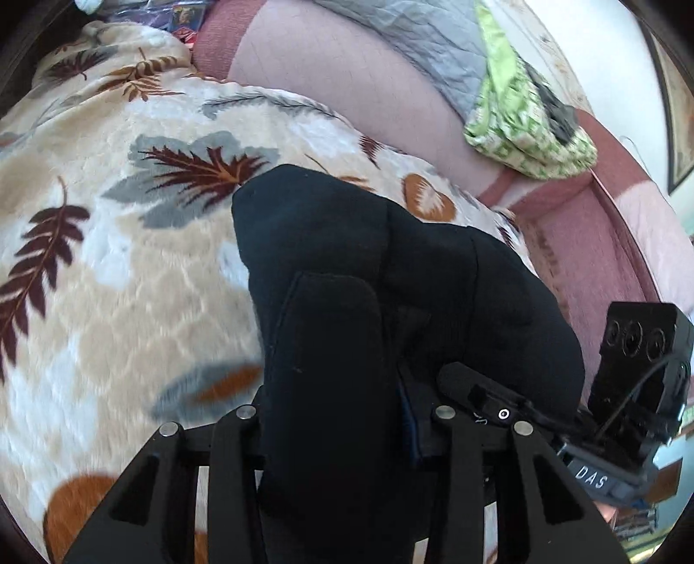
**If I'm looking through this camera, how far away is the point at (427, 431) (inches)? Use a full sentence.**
Along the camera's viewing axis, the point at (427, 431) is 2.9 in out.

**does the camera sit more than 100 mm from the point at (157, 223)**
Yes.

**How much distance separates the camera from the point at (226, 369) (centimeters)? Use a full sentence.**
From the lens, the point at (226, 369) is about 13.9 cm away.

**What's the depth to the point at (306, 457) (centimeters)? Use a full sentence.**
Measured from the camera, the point at (306, 457) is 6.2 cm away.

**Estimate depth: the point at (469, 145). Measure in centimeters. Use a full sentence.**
In this image, the depth of the point at (469, 145) is roughly 46.1 cm.

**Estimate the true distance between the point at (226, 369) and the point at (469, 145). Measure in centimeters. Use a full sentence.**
From the point at (226, 369) to the point at (469, 145) it is 58.0 cm.

